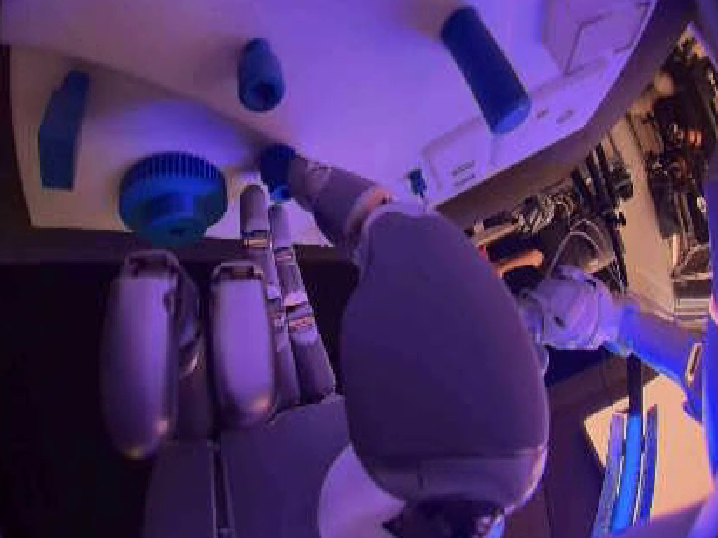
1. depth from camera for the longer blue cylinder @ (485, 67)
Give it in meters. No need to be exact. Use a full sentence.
Measured from the camera, the longer blue cylinder @ (485, 67) is 0.06 m away.
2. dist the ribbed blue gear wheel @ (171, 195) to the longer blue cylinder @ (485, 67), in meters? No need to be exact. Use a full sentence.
From the ribbed blue gear wheel @ (171, 195) to the longer blue cylinder @ (485, 67) it is 0.13 m.
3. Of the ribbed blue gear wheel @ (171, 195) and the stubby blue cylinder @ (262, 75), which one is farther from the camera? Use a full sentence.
Of the stubby blue cylinder @ (262, 75) and the ribbed blue gear wheel @ (171, 195), the more remote from the camera is the ribbed blue gear wheel.
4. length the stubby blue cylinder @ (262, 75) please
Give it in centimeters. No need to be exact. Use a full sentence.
In real life, the stubby blue cylinder @ (262, 75) is about 2 cm long.
